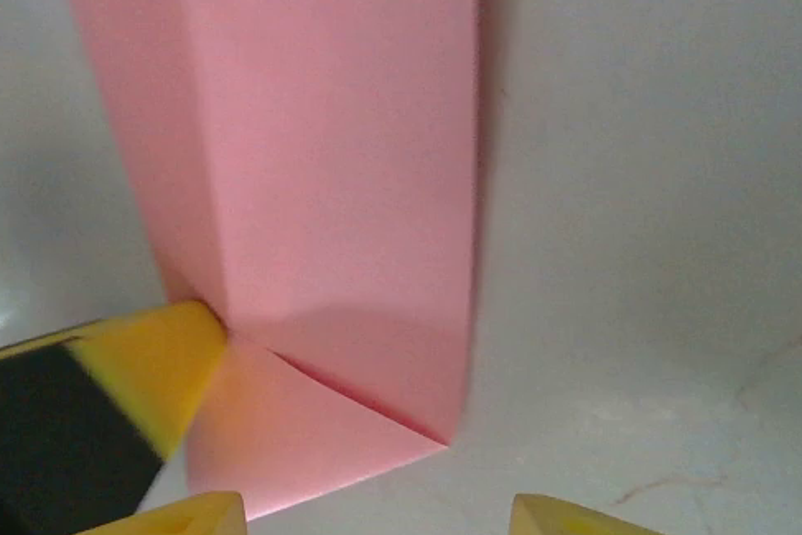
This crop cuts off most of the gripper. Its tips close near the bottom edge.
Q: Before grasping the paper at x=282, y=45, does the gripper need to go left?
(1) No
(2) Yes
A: (2)
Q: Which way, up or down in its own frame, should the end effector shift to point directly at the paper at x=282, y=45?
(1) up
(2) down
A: (1)
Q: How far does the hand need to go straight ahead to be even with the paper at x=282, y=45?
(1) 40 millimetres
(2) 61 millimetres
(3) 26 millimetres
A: (2)
